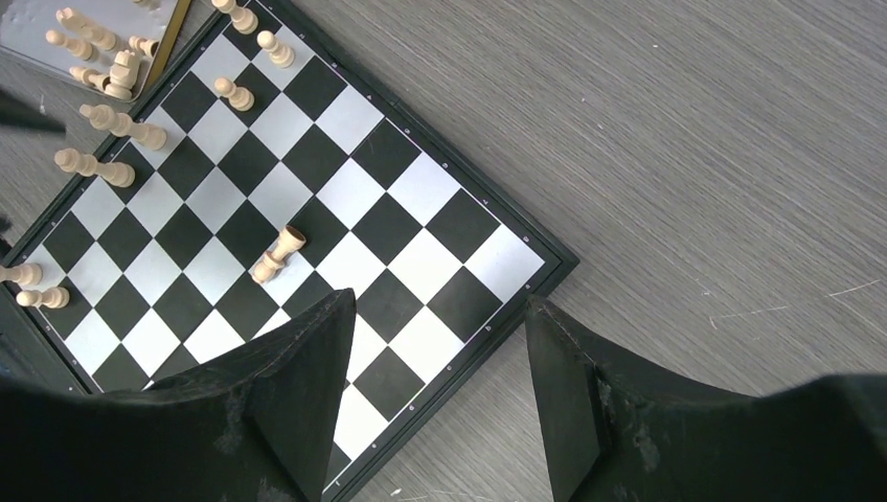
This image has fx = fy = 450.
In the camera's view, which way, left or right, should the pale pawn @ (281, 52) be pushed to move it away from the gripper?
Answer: left
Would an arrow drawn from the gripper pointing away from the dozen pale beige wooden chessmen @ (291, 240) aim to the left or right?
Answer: right
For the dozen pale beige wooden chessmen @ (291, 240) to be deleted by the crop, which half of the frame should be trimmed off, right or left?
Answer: left
